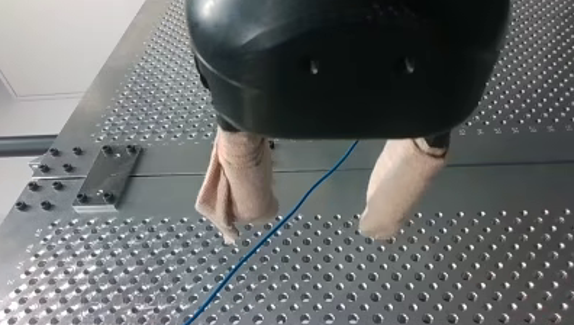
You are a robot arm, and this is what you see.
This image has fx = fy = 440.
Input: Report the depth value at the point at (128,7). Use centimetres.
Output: 163.3
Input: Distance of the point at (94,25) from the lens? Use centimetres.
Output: 170.2
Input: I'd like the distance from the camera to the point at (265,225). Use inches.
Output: 17.5
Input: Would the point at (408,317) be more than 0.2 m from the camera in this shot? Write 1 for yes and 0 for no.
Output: 1
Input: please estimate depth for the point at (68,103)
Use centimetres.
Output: 193.7
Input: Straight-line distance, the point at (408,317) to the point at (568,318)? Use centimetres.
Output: 12.6
